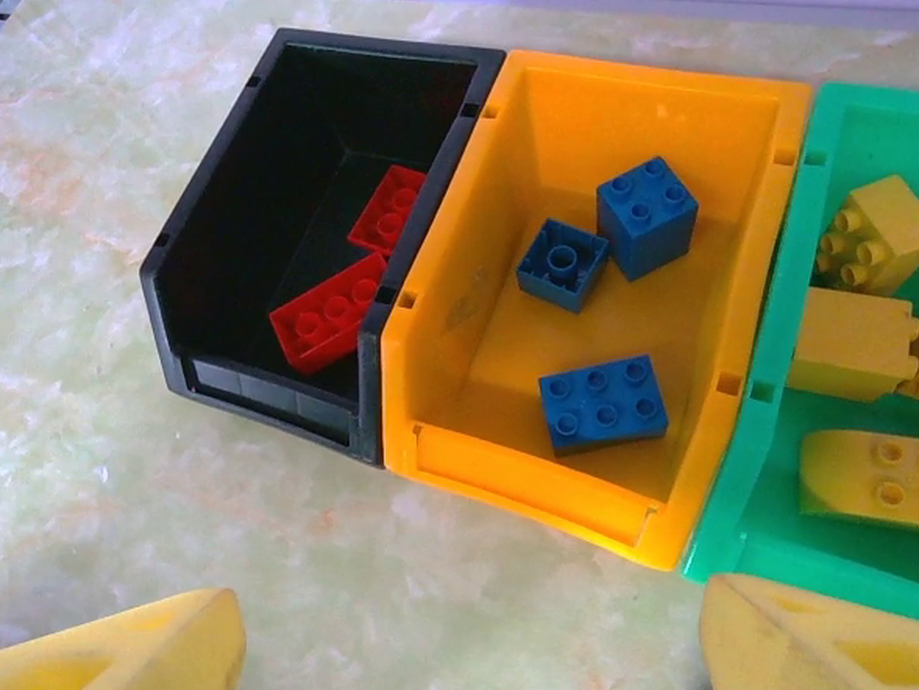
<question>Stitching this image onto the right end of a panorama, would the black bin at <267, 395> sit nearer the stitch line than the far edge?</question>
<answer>Yes.</answer>
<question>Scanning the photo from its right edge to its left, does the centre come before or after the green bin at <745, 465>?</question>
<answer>After.</answer>
